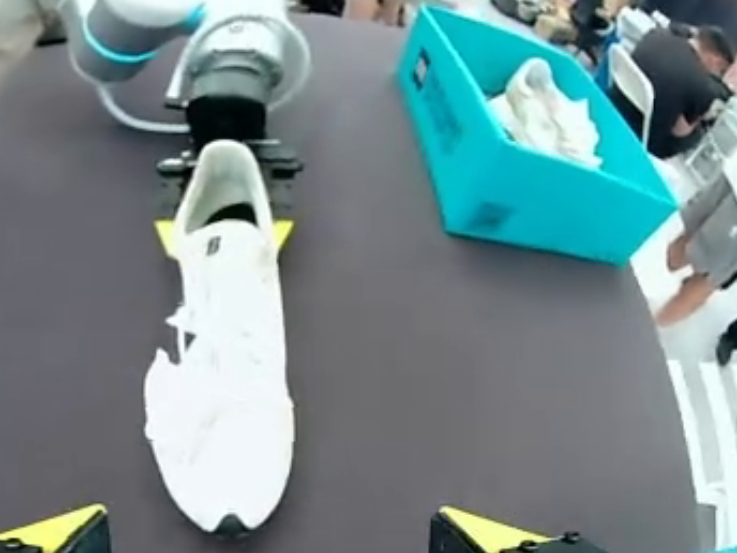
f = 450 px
At what distance from the camera does pixel (230,427) appear?
About 26.3 centimetres
Could you tell me how far apart pixel (50,455) and pixel (157,268) really are?
About 19.5 centimetres
Estimate the distance between the camera and pixel (596,76).
About 243.2 centimetres
What's the range from the camera to pixel (50,455)?
About 26.3 centimetres
Which of pixel (232,13) and pixel (643,202) is at the front, depth-wise?
Pixel (232,13)
Need depth of pixel (157,268) from the camera.
About 38.6 centimetres
Under 100 centimetres from the camera, pixel (483,230)?
Yes
What is the distance between pixel (643,202) and pixel (232,13), measured point to point?
About 50.1 centimetres
